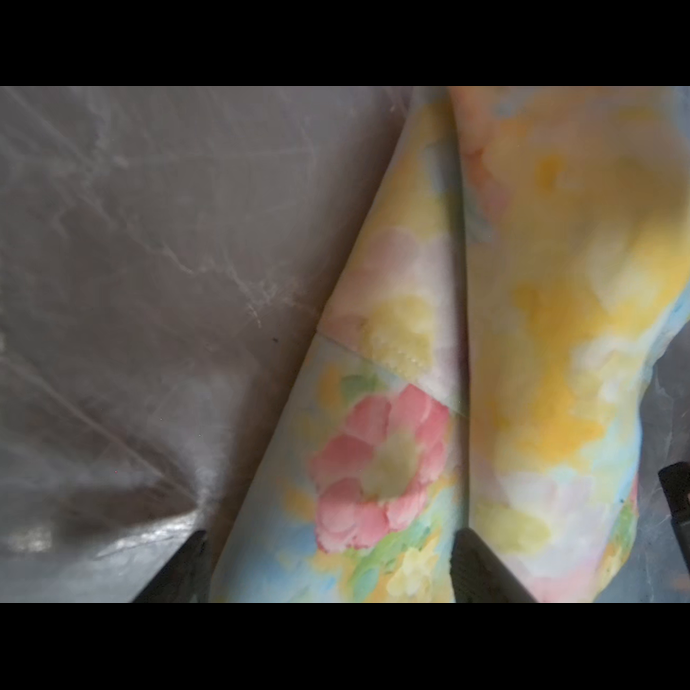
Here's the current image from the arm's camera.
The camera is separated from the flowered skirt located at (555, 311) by 8.3 cm.
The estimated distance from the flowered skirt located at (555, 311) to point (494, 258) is 1.8 cm.
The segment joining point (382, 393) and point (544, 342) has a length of 4.0 cm.
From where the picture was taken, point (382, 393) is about 9.4 cm away.
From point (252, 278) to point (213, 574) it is 7.9 cm.
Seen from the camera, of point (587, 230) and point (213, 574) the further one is point (213, 574).
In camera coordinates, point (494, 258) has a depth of 8.6 cm.
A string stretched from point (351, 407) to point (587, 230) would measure 6.6 cm.
